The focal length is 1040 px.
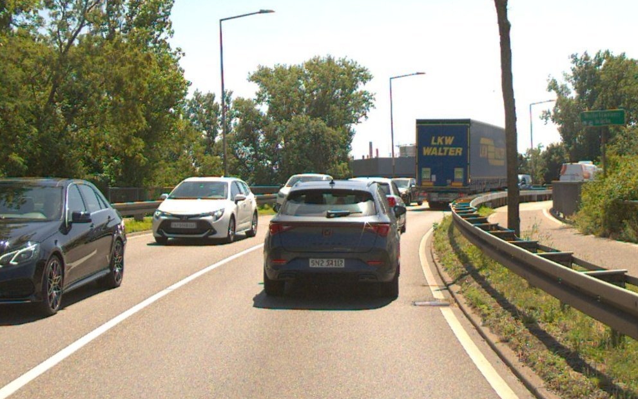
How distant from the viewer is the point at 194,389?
24.7 ft

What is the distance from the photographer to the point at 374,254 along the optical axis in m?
12.3

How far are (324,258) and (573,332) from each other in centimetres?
399

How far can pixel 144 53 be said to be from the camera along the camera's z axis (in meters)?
33.2

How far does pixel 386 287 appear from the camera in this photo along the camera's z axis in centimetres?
1292

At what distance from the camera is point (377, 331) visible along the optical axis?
10.3 m

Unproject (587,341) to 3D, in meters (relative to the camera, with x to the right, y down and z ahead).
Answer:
(2.17, 1.10, 8.44)

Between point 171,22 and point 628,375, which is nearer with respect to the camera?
point 628,375

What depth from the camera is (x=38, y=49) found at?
130ft

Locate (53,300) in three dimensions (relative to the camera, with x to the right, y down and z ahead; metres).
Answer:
(-2.99, 1.08, 11.75)

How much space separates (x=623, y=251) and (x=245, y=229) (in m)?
10.3

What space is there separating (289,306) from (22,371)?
4531 millimetres

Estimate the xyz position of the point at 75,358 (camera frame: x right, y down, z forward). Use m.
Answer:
(-2.09, 1.29, 8.95)

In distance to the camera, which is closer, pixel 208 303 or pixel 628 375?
pixel 628 375

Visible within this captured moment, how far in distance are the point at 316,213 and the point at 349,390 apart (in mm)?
5076

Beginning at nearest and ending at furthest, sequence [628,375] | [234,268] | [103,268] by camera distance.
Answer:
[628,375] < [103,268] < [234,268]

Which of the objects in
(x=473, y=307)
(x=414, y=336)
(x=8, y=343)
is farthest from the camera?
(x=473, y=307)

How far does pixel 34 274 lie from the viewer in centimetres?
1125

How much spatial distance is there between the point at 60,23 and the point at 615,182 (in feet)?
61.7

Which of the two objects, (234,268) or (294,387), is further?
(234,268)

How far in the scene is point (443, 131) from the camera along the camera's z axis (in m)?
48.2

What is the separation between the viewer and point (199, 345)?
9.46 m

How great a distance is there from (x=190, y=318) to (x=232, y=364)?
2.71 m
